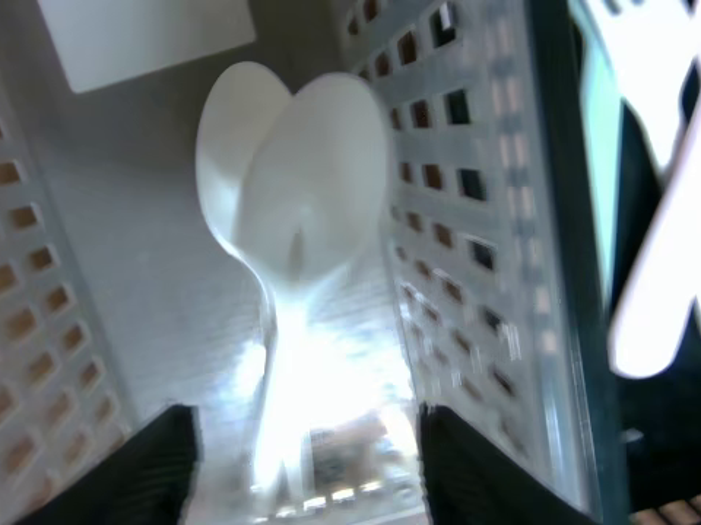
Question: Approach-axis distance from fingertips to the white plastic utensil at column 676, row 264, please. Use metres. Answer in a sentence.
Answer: The forward offset of the white plastic utensil at column 676, row 264 from the gripper's fingertips along the approach axis is 0.076 metres.

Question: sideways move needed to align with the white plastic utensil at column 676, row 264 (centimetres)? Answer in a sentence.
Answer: Centering the tool tip on the white plastic utensil at column 676, row 264 calls for a sideways translation of 13.1 centimetres to the right.

